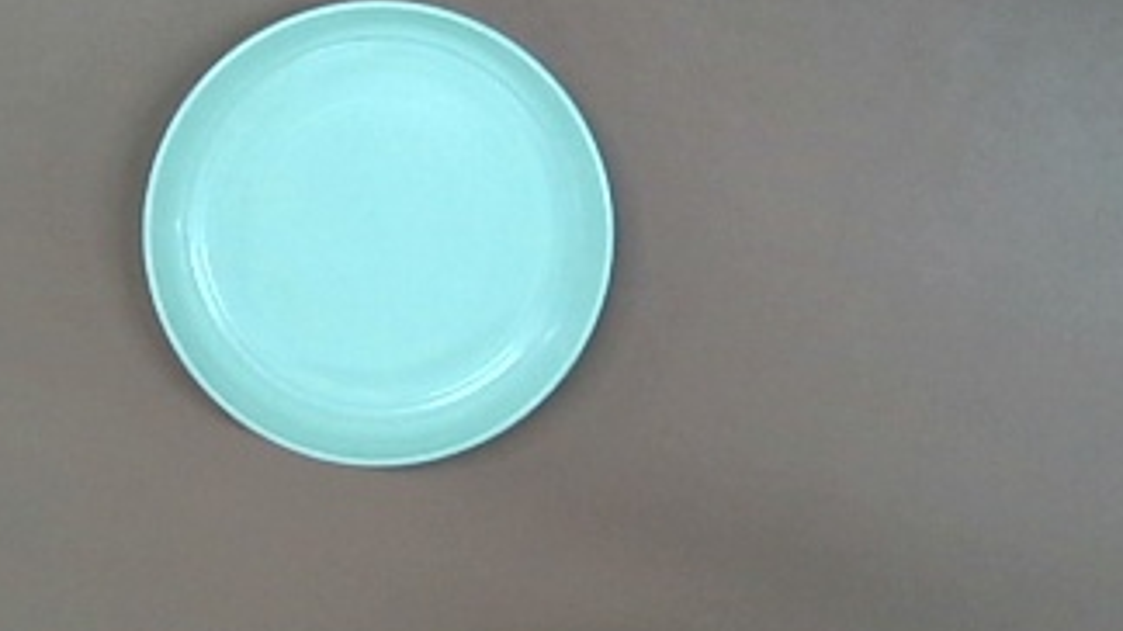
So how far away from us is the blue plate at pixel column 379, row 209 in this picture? 58.7 cm.
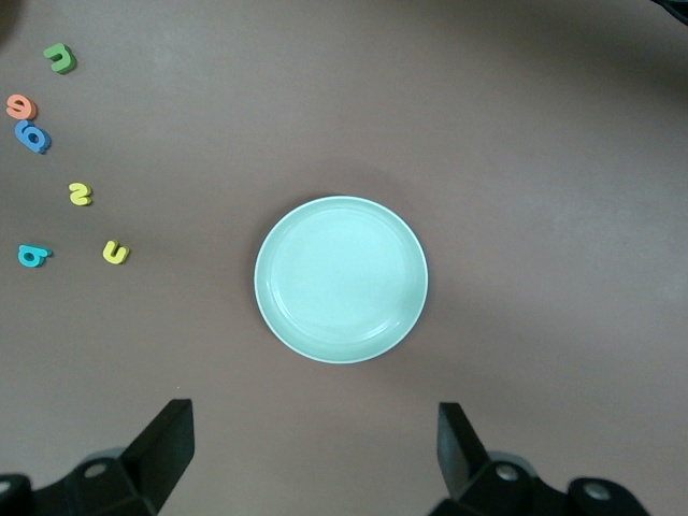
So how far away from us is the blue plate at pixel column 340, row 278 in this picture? 49.7 cm.
